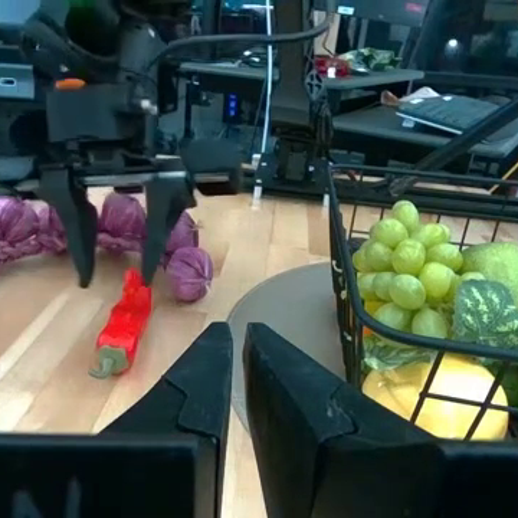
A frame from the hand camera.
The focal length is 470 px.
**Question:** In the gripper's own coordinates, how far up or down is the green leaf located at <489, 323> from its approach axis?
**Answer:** Move 6.4 cm down.

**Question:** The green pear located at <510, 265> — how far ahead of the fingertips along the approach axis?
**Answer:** Estimated 17.7 cm.

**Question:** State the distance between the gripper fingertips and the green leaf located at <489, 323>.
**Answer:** 21.1 cm.

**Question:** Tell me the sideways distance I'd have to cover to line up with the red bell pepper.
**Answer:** Around 6.9 cm to the left.

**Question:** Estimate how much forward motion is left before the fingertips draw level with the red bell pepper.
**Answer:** About 23.2 cm, forward only.

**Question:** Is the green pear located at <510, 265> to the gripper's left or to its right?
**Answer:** From what I can see, right.

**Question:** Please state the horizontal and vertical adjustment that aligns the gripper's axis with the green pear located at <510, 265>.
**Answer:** Go 18.8 cm to the right and 4.7 cm down.

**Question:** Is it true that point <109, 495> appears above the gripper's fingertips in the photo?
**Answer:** No.

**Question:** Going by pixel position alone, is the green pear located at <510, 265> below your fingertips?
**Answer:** No.

